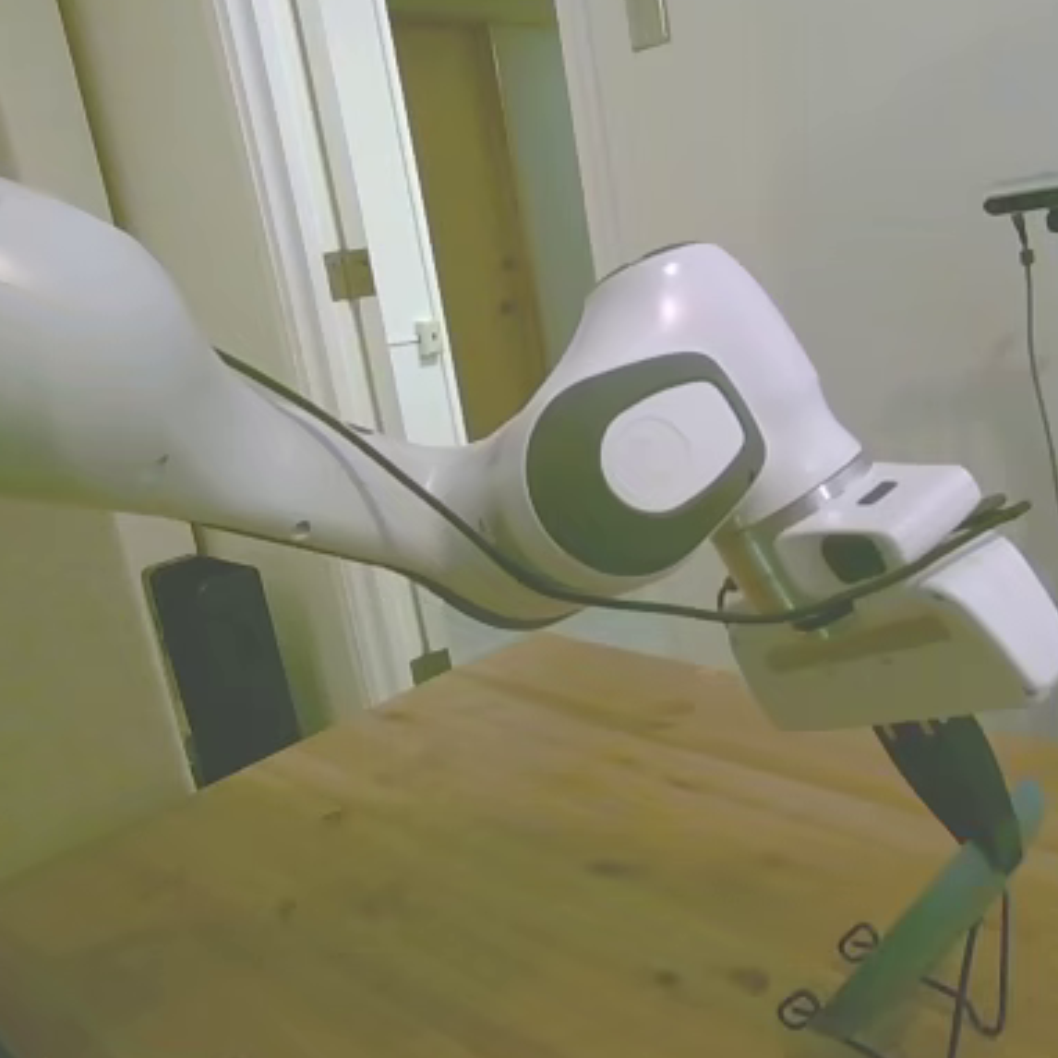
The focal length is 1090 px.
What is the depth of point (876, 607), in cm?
50.1
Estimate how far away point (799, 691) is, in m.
0.583
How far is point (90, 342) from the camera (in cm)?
35.6
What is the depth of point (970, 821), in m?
0.545
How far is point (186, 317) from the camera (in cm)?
40.9
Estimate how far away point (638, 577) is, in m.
0.455
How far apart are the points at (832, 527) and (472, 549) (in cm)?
16.4
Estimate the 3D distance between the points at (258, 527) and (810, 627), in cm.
25.6
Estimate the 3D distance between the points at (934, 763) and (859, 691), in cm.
5.1
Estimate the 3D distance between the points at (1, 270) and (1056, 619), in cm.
41.2
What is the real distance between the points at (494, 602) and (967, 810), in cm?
25.5
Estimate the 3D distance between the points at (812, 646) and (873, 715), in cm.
4.7
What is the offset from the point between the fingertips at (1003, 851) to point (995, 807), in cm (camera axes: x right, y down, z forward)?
-0.8, -2.7, -1.5
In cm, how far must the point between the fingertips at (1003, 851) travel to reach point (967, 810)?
3.6
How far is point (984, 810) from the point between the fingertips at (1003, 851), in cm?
3.7
